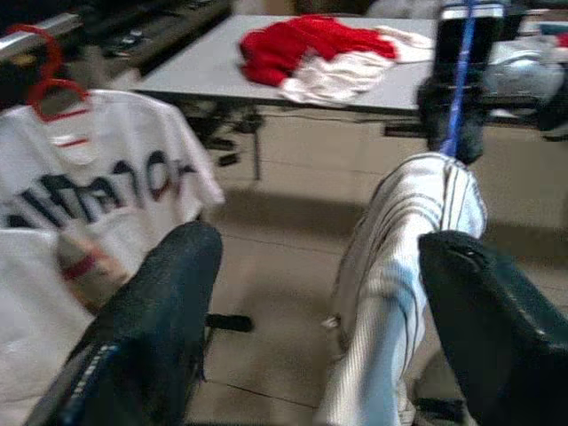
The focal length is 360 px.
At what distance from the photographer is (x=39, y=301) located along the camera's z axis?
0.45 metres

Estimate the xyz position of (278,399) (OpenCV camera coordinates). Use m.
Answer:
(-0.019, 0.463, 0.917)

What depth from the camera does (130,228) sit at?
72.8cm

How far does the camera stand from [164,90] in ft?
2.58

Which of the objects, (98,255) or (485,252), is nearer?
(485,252)

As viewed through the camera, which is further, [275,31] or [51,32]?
[275,31]

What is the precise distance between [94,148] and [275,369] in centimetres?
71.2

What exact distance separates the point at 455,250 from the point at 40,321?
0.55 metres

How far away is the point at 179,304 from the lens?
0.07 m

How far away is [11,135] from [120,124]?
152mm

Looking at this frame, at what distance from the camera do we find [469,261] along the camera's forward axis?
7.6 centimetres

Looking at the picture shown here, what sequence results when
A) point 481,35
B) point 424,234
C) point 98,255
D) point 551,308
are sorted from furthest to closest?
1. point 98,255
2. point 481,35
3. point 424,234
4. point 551,308

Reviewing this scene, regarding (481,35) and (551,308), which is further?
(481,35)

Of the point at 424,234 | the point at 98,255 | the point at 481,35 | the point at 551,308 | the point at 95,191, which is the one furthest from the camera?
the point at 95,191

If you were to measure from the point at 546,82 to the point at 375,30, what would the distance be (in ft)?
2.39

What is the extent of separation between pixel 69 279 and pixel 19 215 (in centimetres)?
21.7

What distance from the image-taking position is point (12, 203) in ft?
1.86

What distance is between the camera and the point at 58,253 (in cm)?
43.1

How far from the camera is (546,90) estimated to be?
0.35 meters

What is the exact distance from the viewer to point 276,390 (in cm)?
93.3

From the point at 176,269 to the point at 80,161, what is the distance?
2.028 ft

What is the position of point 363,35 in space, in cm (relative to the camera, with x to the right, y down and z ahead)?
(19.4, -45.7, 88.1)

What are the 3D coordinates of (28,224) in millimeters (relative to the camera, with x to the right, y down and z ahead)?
(-430, 9, 596)
